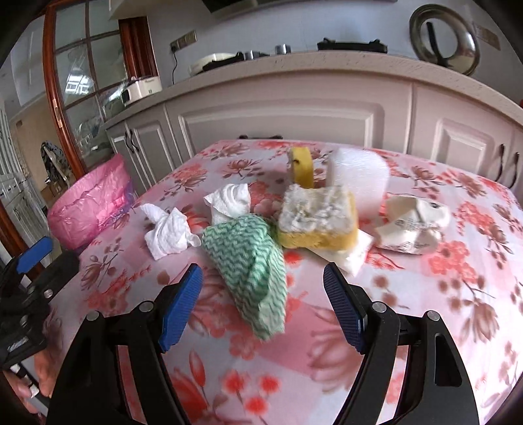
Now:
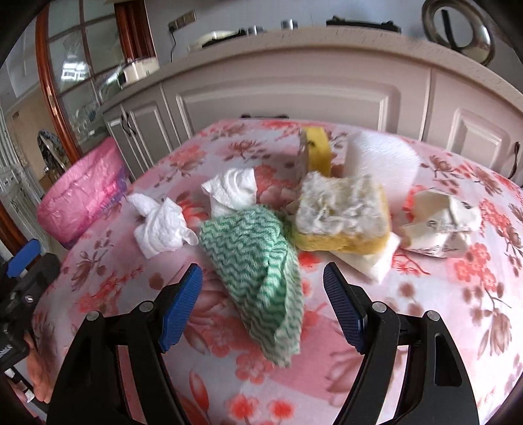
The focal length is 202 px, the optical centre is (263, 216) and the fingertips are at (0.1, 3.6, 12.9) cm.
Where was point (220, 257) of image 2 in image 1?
[218, 253]
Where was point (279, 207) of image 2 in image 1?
[269, 216]
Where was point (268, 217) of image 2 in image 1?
[258, 221]
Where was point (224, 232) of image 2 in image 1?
[222, 234]
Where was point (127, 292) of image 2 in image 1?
[135, 289]
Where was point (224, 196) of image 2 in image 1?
[222, 207]
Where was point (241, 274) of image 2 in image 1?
[235, 265]
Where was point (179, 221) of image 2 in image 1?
[185, 227]
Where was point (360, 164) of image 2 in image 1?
[335, 177]
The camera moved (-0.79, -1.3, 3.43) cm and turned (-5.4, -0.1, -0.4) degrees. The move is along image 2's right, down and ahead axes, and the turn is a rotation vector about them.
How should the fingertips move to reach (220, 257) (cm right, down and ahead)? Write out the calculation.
In image 1: (218, 253)
Lens distortion: small
With the camera's turn undone = (218, 253) rotated by (5.4, 0.1, 0.4) degrees = (219, 233)
Shift in y = 233 - 257 = -24 px
Pixels from centre = 233 - 216 = 17 px
Depth = (focal length * move down - pixels from centre * move ahead) / shift = (202 * (-1.3) - 17 * 3.43) / (-24) = (-262.6 - 58.31) / (-24) = -320.91 / (-24) = 13.4 cm
Right of the camera = (x - centre x) * depth / focal length = (220 - 263) * 13.4 / 202 = -2.9 cm
Down from the camera = (y - centre y) * depth / focal length = (257 - 216) * 13.4 / 202 = 2.7 cm
Offset = (right, down, depth) - fingertips = (-2.9, 2.7, 13.4) - (0.1, 3.6, 12.9) = (-3.0, -0.9, 0.5) cm
Between the fingers? maybe
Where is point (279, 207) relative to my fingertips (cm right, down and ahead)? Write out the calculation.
In image 1: (269, 216)
Lens distortion: too large to triangulate
Depth by eye: about 20.6 cm
Right of the camera = (x - centre x) * depth / focal length = (279 - 263) * 20.6 / 202 = 1.6 cm
Down from the camera = (y - centre y) * depth / focal length = (207 - 216) * 20.6 / 202 = -0.9 cm
Offset = (right, down, depth) - fingertips = (1.6, -0.9, 20.6) - (0.1, 3.6, 12.9) = (1.5, -4.5, 7.7) cm
Between the fingers? no
